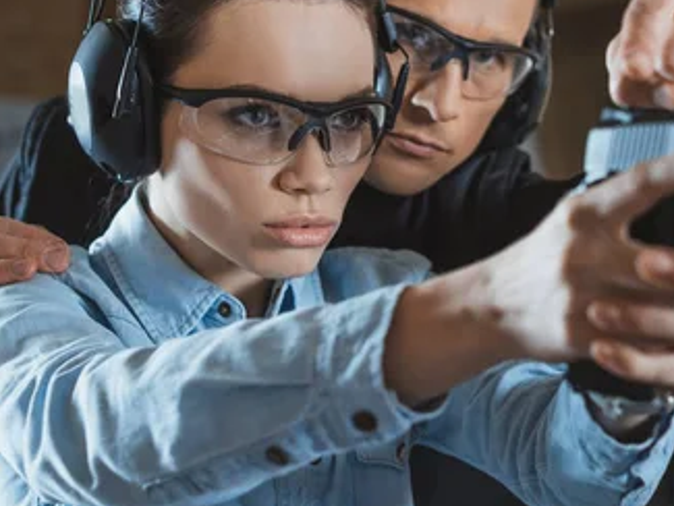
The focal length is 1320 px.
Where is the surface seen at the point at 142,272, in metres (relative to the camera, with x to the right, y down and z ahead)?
(-0.12, 0.01, 0.84)

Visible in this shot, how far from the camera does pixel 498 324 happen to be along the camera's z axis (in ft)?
1.92

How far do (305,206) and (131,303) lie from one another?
149mm

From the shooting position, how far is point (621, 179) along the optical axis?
556 millimetres

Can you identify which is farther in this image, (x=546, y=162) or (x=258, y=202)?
(x=546, y=162)

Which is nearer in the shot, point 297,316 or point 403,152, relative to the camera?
point 297,316

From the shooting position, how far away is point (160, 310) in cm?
84

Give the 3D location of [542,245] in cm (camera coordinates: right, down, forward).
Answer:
(9, 0, 57)

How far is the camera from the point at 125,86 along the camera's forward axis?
2.60 feet

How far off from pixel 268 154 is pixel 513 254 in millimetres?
217

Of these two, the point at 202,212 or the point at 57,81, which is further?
the point at 57,81

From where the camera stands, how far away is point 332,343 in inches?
24.4

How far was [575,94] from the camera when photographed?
115 inches

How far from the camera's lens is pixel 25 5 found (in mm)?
6382

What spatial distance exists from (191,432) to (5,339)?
0.18m

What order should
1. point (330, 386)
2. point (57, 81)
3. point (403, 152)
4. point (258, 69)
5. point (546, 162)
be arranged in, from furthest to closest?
1. point (57, 81)
2. point (546, 162)
3. point (403, 152)
4. point (258, 69)
5. point (330, 386)

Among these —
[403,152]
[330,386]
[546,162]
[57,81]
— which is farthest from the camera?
[57,81]

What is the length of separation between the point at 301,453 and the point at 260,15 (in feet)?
0.86

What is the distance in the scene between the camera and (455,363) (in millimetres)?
597

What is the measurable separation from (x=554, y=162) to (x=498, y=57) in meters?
1.97

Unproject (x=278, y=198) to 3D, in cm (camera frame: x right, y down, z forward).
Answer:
(-3, -3, 76)

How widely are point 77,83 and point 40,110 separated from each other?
0.38 meters

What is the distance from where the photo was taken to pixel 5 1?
6.38 m
